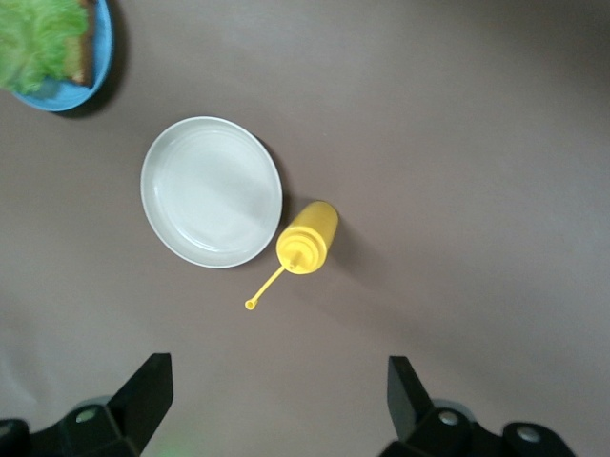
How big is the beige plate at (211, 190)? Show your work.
True span ≈ 19.7 cm
Opposite edges: (211, 117), (211, 268)
Span in the image = 268 − 117 = 151 px
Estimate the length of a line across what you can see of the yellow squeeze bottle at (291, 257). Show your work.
True span ≈ 4.2 cm
Opposite edges: (275, 249), (316, 270)
Span in the image = √((316 − 275)² + (270 − 249)²) = 46 px
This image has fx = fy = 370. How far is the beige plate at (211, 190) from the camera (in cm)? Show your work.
Depth = focal length × true span / span in the image = 370 × 19.7 / 151 = 48.3 cm
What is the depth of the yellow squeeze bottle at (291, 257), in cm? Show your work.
Depth = focal length × true span / span in the image = 370 × 4.2 / 46 = 33.8 cm
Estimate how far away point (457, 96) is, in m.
0.411
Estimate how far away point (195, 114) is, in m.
0.483
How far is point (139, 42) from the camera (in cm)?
47.6
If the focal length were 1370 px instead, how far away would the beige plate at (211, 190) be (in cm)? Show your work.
Depth = focal length × true span / span in the image = 1370 × 19.7 / 151 = 178.7 cm
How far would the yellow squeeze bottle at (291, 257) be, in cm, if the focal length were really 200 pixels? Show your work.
Depth = focal length × true span / span in the image = 200 × 4.2 / 46 = 18.3 cm
